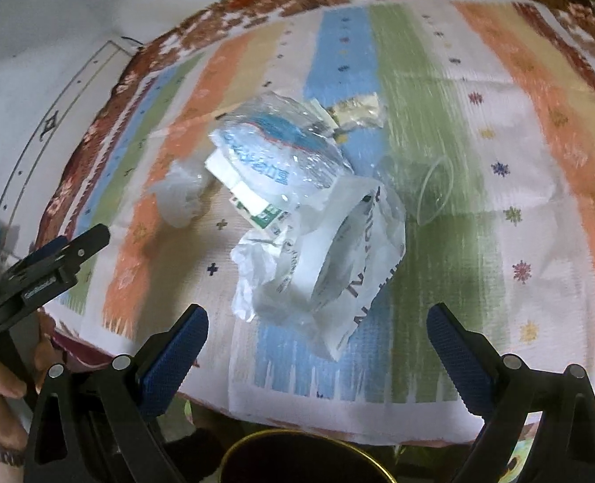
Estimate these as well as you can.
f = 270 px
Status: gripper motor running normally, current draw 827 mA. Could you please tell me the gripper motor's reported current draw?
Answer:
The reported current draw is 827 mA.
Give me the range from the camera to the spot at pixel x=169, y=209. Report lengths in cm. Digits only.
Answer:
32.5
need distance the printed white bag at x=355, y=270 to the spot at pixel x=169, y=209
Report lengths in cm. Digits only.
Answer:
26.1
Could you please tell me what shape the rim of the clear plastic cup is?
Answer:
The rim of the clear cup is round.
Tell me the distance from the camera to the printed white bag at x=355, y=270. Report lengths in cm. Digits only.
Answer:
17.5
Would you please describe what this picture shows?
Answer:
Crumpled plastic bags and wrappers lie with a clear cup on a colourful striped tablecloth, with black gripper jaws at the lower edges of the view and part of a person's hand at the left.
